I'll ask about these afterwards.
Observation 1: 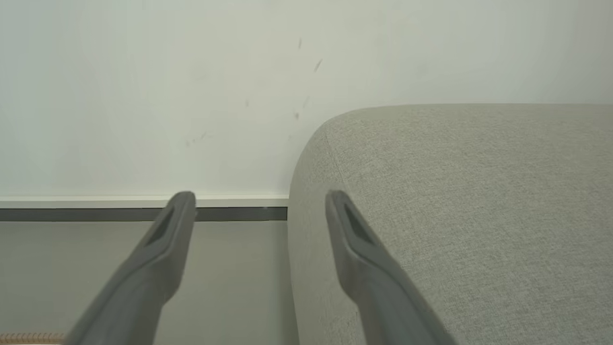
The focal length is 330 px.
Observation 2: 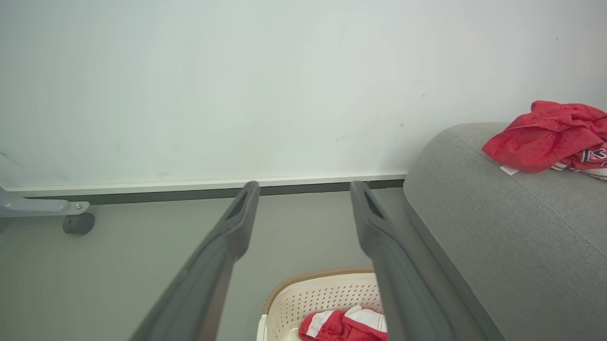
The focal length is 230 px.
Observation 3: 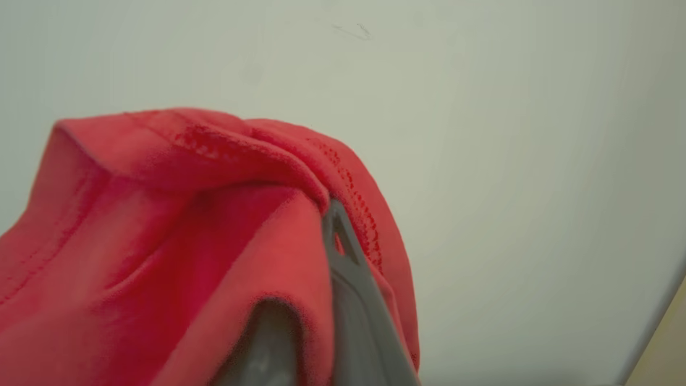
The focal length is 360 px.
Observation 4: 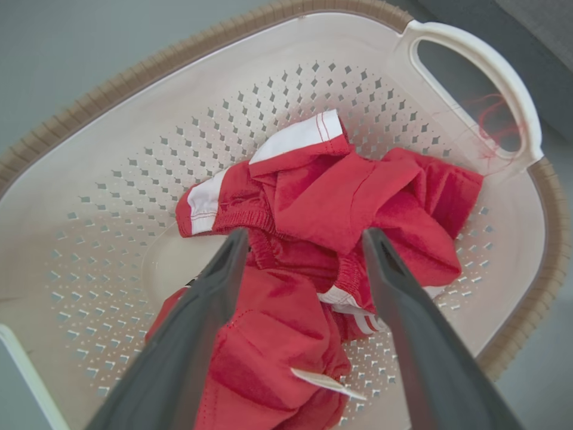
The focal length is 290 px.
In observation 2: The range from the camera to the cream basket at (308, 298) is 43.6 cm.
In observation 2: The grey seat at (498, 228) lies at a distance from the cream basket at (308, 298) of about 37.8 cm.
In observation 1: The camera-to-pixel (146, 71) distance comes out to 52.6 cm.
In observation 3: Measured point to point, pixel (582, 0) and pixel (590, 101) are 13.7 cm apart.
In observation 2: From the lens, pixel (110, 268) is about 49.8 cm away.
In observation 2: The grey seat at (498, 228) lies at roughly 41.1 cm from the camera.
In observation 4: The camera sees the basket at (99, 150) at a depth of 18.0 cm.
